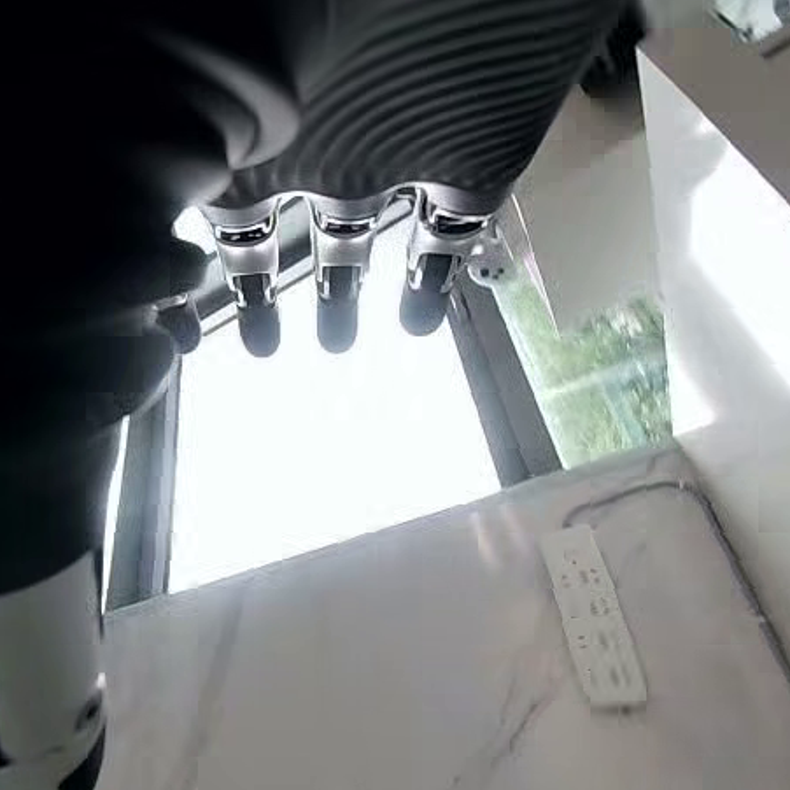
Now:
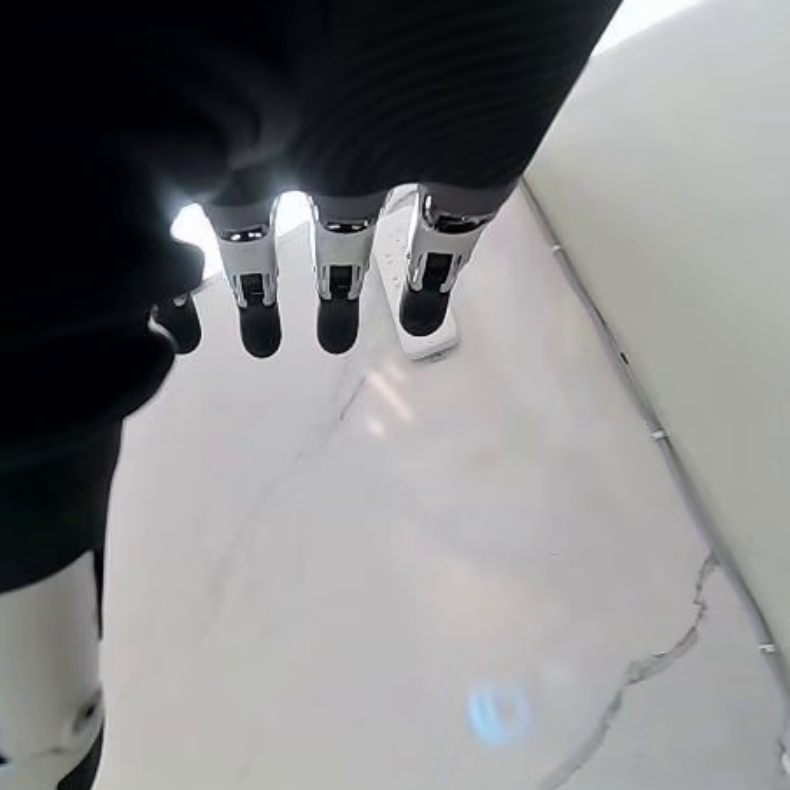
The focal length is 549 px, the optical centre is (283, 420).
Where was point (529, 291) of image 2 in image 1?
[647, 570]
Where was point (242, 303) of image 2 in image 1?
on the gripper
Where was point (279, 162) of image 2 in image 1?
on the gripper
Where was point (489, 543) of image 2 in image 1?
out of view
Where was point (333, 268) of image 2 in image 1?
on the gripper
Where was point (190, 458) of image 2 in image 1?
[293, 659]
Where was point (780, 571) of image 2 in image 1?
out of view
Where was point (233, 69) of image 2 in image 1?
on the gripper
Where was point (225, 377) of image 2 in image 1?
[332, 584]
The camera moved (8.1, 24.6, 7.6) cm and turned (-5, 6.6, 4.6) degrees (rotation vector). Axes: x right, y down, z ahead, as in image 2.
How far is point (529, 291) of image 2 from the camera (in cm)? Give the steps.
In image 1: (647, 570)
Lens distortion: small
Without the rotation = (647, 570) rotated by (5, -6.6, -4.6) degrees = (565, 487)
Parallax in y = 487 - 291 = 196 px
Pixels from centre = 487 - 420 = 67 px
Depth = (focal length · move down - pixels from centre · move ahead) / parallax = (549 · 24.6 - 67 · 7.6) / 196 = (13505.4 - 509.2) / 196 = 12996.2 / 196 = 66.3 cm
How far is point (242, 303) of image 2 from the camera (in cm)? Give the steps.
In image 1: it moves with the camera, so can't triangulate
Depth ≈ 18.3 cm
